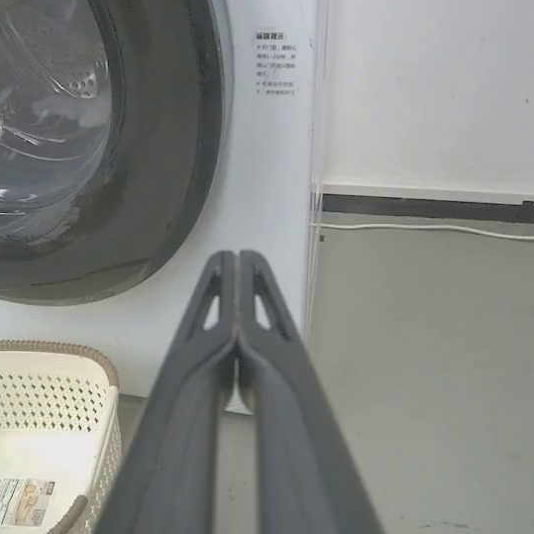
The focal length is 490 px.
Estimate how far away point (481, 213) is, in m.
0.949
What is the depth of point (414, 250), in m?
0.914
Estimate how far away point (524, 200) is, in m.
0.912
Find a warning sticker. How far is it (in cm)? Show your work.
Pixel: (18, 497)
Edges: (14, 525), (16, 478)
Size in the image = √((16 - 14)² + (525 - 478)²) = 47 px
Actual size ≈ 5.2 cm
Depth = focal length × actual size / size in the image = 490 × 5.2 / 47 = 54.2 cm
